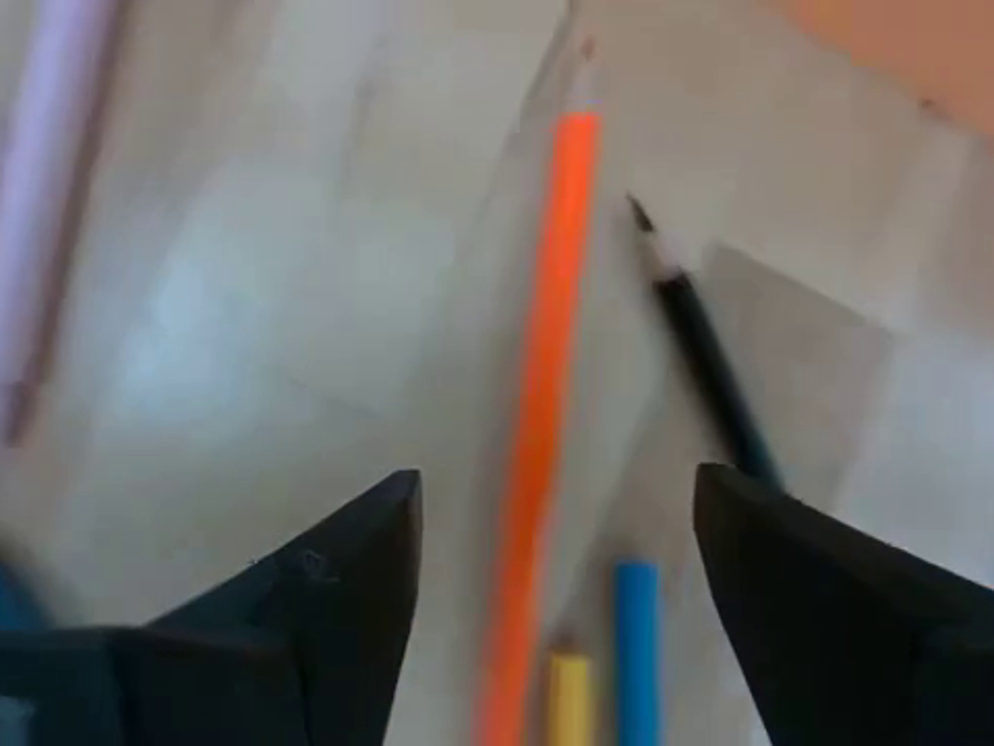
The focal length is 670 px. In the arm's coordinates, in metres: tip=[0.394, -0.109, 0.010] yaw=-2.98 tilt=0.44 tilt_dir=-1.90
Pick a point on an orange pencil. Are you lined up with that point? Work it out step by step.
Orange pencil: at (537, 394)
Spot straight below the gripper: (533, 486)
Gap right in the picture ≈ 0.001 m
Gap up in the picture ≈ 0.016 m
Picture right, in the arm's axes = (cos(yaw), sin(yaw)) = (cos(-2.98), sin(-2.98)) = (-0.987, -0.161)
Picture up, in the arm's axes = (-sin(yaw), cos(yaw)) = (0.161, -0.987)
Move = gap right × picture right + gap up × picture up = 0.001 × (-0.987, -0.161) + 0.016 × (0.161, -0.987) = (0.002, -0.016) m
New position = tip + move = (0.394, -0.109) + (0.002, -0.016) = (0.396, -0.125) m
Distance to move = √(0.002² + (-0.016)²) = 0.016 m
Lined up (within 0.02 m)? 0.016 < 0.02, so yes
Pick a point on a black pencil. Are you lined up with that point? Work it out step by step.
Black pencil: at (711, 374)
Spot straight below the gripper: (533, 486)
Gap right in the picture ≈ 0.035 m
Gap up in the picture ≈ 0.021 m
Picture right, in the arm's axes = (cos(yaw), sin(yaw)) = (cos(-2.98), sin(-2.98)) = (-0.987, -0.161)
Picture up, in the arm's axes = (-sin(yaw), cos(yaw)) = (0.161, -0.987)
Move = gap right × picture right + gap up × picture up = 0.035 × (-0.987, -0.161) + 0.021 × (0.161, -0.987) = (-0.031, -0.026) m
New position = tip + move = (0.394, -0.109) + (-0.031, -0.026) = (0.363, -0.135) m
Distance to move = √((-0.031)² + (-0.026)²) = 0.040 m
Lined up (within 0.02 m)? 0.040 ≥ 0.02, so no
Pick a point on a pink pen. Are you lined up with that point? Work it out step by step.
Pink pen: at (21, 208)
Spot straight below the gripper: (533, 486)
Gap right in the picture ≈ -0.083 m
Gap up in the picture ≈ 0.045 m
Picture right, in the arm's axes = (cos(yaw), sin(yaw)) = (cos(-2.98), sin(-2.98)) = (-0.987, -0.161)
Picture up, in the arm's axes = (-sin(yaw), cos(yaw)) = (0.161, -0.987)
Move = gap right × picture right + gap up × picture up = -0.083 × (-0.987, -0.161) + 0.045 × (0.161, -0.987) = (0.089, -0.031) m
New position = tip + move = (0.394, -0.109) + (0.089, -0.031) = (0.483, -0.140) m
Distance to move = √(0.089² + (-0.031)²) = 0.094 m
Lined up (within 0.02 m)? 0.094 ≥ 0.02, so no
